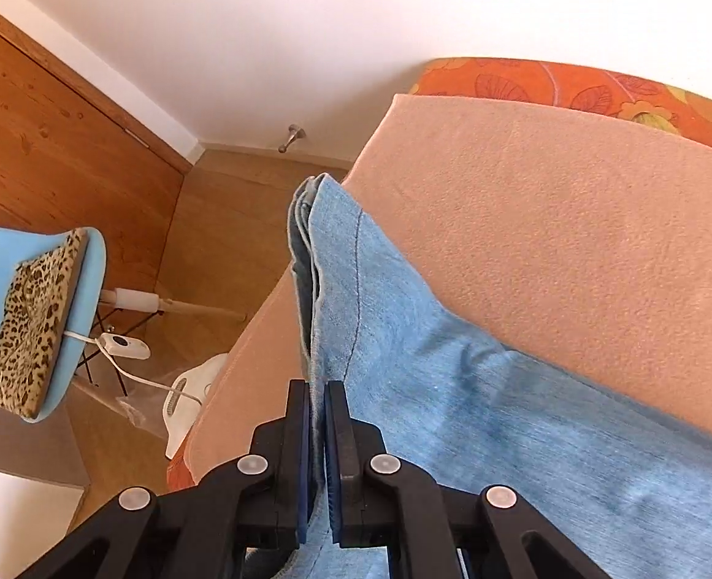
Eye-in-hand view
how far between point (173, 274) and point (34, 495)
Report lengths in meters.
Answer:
0.989
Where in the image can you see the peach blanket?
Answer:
(581, 246)
